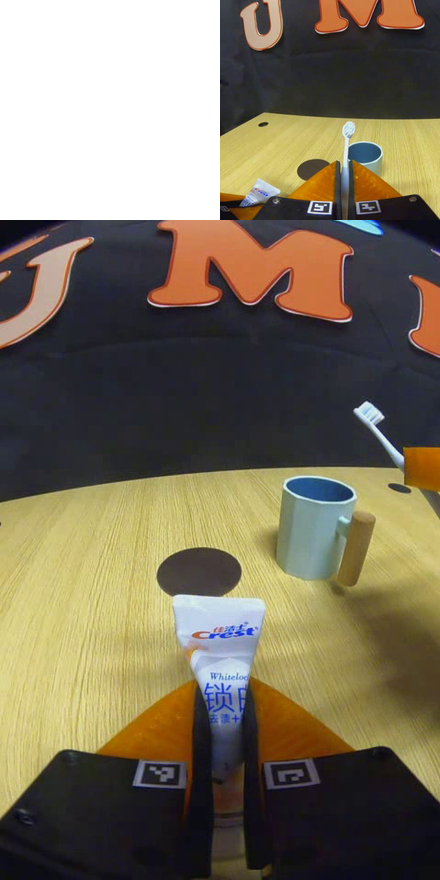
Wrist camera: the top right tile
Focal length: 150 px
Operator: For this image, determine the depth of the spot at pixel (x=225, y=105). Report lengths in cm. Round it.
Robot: Around 57 cm.
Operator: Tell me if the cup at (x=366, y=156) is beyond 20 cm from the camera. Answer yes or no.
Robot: Yes.
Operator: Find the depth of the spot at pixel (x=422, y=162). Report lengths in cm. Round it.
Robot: Around 27 cm.
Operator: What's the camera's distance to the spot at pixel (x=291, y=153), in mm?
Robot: Around 388 mm.
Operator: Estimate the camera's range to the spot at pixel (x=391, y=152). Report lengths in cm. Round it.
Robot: Around 34 cm.
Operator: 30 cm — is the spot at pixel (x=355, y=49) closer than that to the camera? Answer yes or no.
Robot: No.
